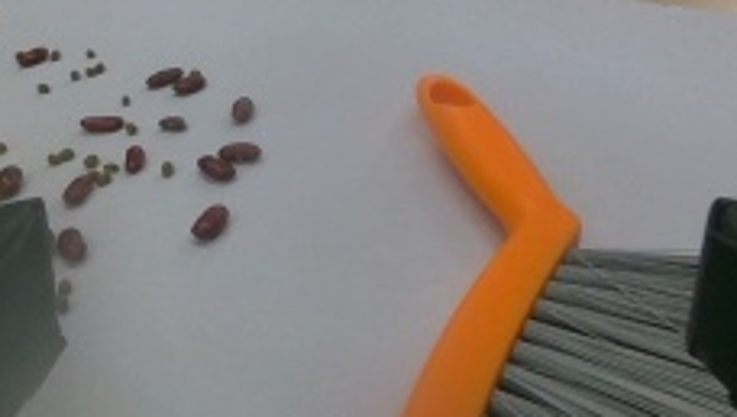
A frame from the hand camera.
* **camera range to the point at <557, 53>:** 341 mm
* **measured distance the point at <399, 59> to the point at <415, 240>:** 136 mm
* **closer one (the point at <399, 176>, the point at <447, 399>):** the point at <447, 399>
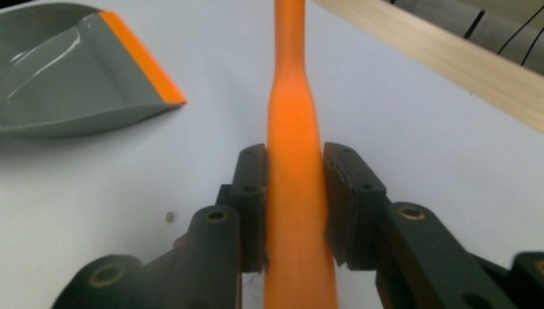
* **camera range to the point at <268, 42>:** 278 mm
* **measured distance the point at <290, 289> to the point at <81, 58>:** 285 mm
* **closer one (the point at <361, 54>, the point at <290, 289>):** the point at <290, 289>
